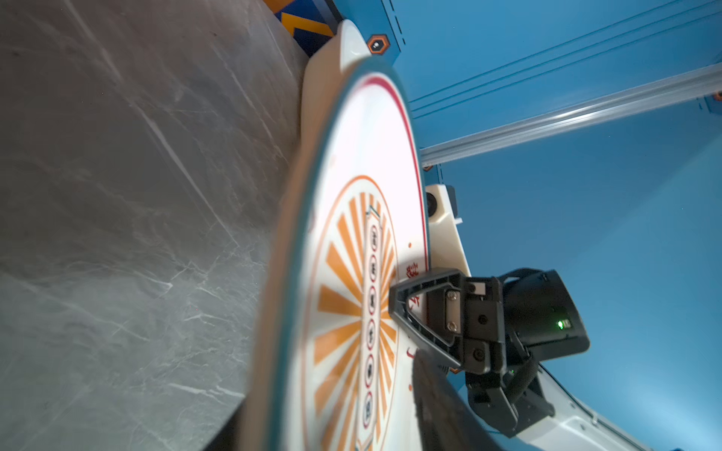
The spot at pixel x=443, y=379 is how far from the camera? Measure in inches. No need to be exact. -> I'd say 3 in.
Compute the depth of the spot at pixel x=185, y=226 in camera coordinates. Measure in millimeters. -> It's 213 mm away.
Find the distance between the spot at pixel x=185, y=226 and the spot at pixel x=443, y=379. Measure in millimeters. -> It comes to 220 mm.
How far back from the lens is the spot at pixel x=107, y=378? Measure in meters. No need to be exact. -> Its depth is about 0.16 m.
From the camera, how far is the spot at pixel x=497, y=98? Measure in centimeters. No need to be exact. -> Maybe 62 cm.
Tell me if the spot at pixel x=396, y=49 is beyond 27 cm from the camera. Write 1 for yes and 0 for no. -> 1
